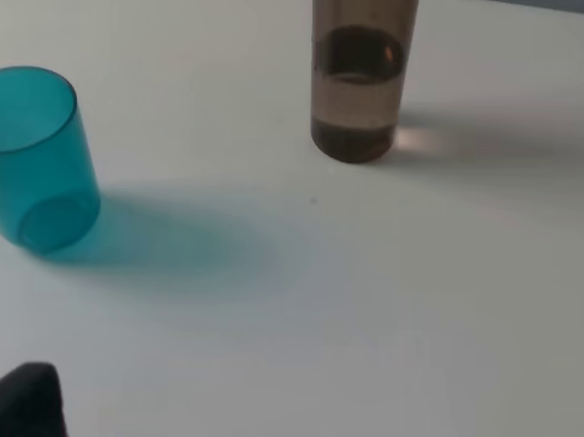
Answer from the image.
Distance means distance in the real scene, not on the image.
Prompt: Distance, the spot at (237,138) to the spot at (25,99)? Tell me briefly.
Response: Around 14.6 cm.

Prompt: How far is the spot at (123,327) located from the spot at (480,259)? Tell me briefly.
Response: approx 22.0 cm

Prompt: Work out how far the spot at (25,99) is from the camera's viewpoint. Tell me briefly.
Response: 43.0 cm or so.

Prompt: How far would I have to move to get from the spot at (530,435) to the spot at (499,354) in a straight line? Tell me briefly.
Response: About 4.7 cm.

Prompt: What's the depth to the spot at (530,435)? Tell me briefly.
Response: It's roughly 39.0 cm from the lens.

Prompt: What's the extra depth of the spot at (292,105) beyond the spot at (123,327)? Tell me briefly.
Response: Approximately 11.7 cm.

